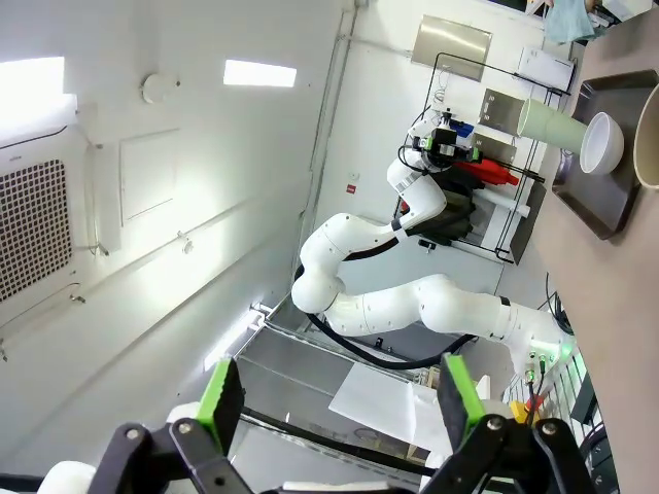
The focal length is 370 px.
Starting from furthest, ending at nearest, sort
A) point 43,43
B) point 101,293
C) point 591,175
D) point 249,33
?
1. point 249,33
2. point 101,293
3. point 43,43
4. point 591,175

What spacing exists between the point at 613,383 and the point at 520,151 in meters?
3.44

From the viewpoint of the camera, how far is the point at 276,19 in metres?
2.20

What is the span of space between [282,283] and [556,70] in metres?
3.50

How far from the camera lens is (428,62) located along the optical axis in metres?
3.14

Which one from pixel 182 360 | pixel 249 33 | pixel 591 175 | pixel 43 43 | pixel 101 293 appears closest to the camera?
pixel 591 175

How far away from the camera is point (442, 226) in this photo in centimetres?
368.7

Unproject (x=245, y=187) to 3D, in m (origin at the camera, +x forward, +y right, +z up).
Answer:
(2.684, -0.622, 0.483)

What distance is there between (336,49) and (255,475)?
379.1cm

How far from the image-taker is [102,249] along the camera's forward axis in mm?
1530

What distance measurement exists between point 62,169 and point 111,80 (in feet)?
1.42

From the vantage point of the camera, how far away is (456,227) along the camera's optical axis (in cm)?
366.3

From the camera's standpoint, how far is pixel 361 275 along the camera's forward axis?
14.552ft

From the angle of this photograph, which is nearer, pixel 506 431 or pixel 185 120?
pixel 506 431

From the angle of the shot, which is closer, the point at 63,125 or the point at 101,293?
the point at 63,125

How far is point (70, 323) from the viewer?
146.4 cm

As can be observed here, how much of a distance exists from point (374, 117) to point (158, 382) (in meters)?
3.05

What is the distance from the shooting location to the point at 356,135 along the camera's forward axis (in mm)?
3690

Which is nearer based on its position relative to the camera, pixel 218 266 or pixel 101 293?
pixel 101 293

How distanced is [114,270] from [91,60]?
1007mm

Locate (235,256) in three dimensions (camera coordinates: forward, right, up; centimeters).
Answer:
(288.9, -74.7, -2.6)

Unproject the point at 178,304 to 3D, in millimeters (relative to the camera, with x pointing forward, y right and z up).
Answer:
(2329, -1002, -335)

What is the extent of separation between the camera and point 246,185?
2697 millimetres
